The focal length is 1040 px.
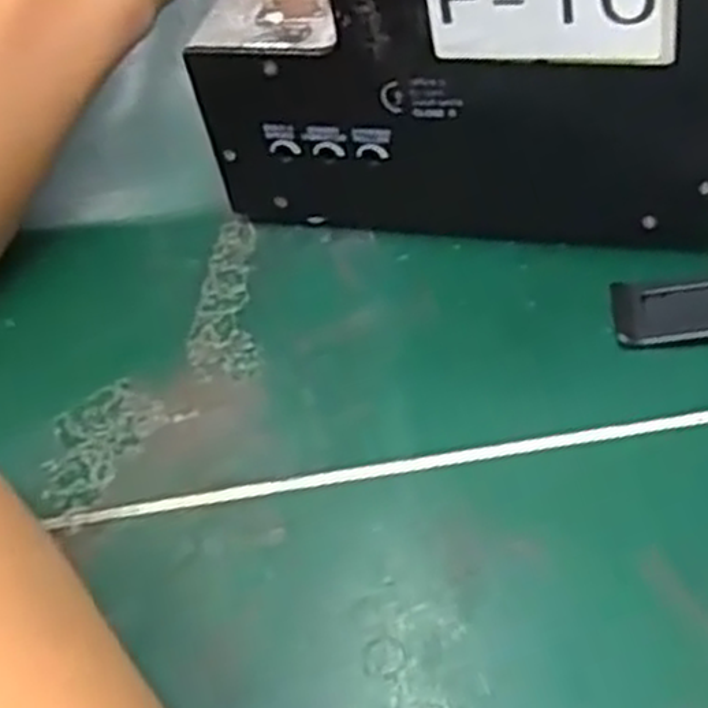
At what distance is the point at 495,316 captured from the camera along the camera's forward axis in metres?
0.355

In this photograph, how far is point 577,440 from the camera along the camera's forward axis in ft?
1.044

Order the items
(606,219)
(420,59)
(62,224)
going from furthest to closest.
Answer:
1. (62,224)
2. (606,219)
3. (420,59)

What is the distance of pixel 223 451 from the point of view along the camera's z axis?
1.098ft

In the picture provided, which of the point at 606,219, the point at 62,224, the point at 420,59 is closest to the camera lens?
the point at 420,59

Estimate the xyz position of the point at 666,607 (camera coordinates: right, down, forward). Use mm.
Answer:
(84, 67, 281)

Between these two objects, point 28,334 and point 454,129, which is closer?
point 454,129

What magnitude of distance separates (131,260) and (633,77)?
20.0 centimetres

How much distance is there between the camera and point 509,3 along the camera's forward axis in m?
0.296

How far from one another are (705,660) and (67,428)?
205 mm

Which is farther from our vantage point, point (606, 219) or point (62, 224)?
point (62, 224)

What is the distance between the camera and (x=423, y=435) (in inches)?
12.86

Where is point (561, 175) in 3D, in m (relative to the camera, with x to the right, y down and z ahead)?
(0.070, -0.061, 0.343)

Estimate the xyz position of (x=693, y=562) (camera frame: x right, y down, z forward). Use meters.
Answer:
(0.094, 0.057, 0.287)

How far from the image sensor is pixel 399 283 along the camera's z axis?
37.2cm

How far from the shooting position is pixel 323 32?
342mm

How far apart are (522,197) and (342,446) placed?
0.348 feet

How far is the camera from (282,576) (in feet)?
1.001

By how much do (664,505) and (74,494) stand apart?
177 mm

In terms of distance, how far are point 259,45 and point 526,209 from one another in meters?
0.108

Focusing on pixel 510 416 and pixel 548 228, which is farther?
pixel 548 228

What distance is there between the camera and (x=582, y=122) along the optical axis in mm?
323
